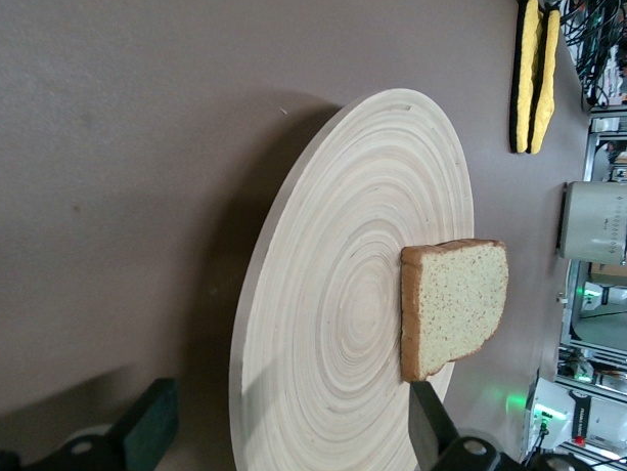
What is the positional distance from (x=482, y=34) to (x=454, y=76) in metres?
0.105

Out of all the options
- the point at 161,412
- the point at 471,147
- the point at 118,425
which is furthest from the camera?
the point at 471,147

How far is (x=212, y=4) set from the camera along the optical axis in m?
0.175

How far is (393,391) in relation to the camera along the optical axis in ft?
1.084

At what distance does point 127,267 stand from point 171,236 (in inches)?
0.89

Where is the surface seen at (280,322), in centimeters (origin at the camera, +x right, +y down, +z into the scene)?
(-1.6, 4.3, 19.8)

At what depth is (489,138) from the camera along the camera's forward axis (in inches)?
20.76

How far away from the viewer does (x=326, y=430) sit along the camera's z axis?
0.255m

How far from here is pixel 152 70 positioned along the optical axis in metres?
0.157

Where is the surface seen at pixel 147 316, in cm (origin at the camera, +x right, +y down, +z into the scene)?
(-7.0, 3.4, 16.7)

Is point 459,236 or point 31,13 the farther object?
point 459,236

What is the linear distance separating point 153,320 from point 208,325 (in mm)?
31

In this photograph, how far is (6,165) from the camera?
123 mm

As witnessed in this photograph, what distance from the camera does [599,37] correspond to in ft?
4.088

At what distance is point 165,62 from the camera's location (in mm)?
160

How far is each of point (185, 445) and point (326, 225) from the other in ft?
0.435

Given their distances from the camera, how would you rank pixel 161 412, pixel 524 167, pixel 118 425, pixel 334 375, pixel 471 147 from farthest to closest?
pixel 524 167 → pixel 471 147 → pixel 334 375 → pixel 161 412 → pixel 118 425

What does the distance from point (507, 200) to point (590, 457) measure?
0.915 meters

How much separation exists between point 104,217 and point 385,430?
27.2cm

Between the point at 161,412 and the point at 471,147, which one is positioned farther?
the point at 471,147

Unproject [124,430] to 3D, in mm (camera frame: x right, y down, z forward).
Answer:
(-56, 57, 116)

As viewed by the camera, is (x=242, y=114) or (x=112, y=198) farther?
(x=242, y=114)

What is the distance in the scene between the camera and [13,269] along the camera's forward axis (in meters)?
0.128
